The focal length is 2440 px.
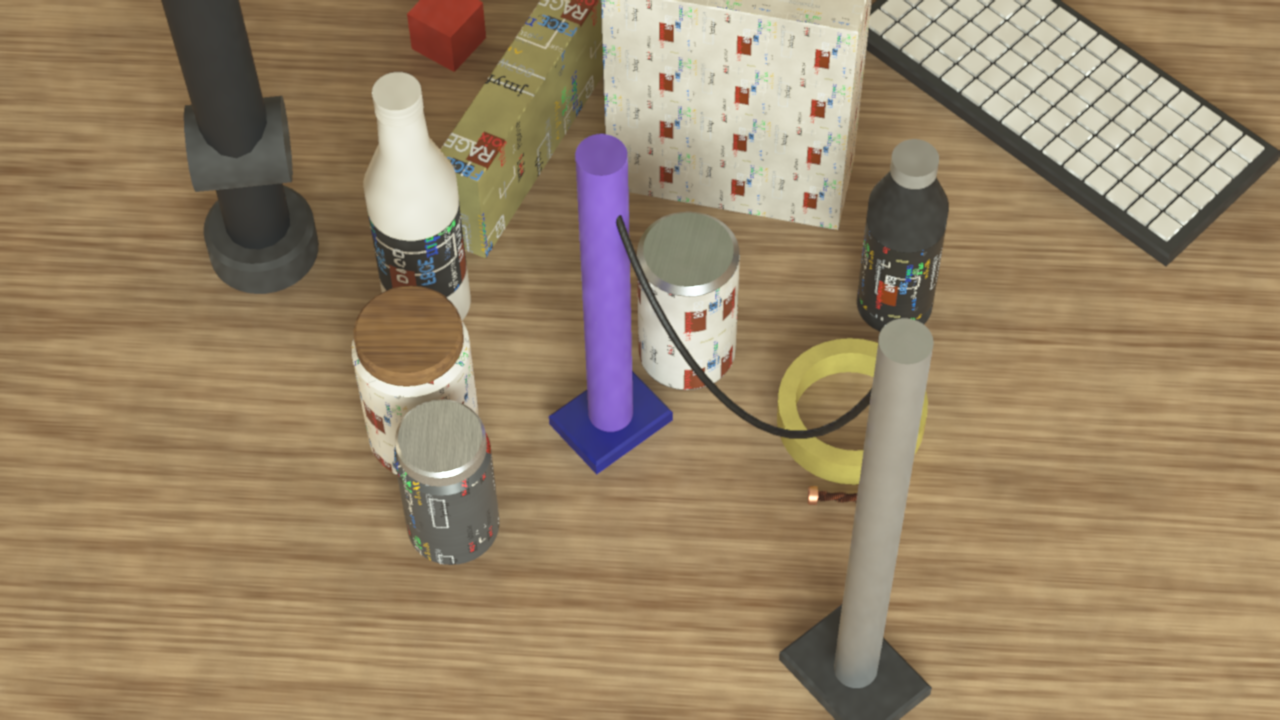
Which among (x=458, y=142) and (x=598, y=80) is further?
(x=598, y=80)

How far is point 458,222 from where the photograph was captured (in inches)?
63.17

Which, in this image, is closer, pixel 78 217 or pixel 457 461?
pixel 457 461

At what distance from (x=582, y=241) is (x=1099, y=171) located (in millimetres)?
460

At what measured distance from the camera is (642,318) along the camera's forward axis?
1.61 metres

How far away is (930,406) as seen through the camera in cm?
164.6

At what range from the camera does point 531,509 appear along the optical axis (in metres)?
1.61

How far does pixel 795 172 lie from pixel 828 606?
308mm

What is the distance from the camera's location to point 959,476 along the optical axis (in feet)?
5.31

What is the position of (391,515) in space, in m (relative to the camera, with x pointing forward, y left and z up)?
(1.605, 0.163, -0.102)

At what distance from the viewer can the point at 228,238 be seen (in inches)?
66.24

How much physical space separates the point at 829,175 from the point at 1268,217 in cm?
32.0

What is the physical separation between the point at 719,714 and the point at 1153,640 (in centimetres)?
28.1

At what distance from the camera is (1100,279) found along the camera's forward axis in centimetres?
170.1

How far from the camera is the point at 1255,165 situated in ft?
5.69

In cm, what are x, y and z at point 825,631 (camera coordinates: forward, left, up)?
(154.1, -11.7, -17.1)

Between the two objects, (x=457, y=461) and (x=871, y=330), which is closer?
(x=457, y=461)
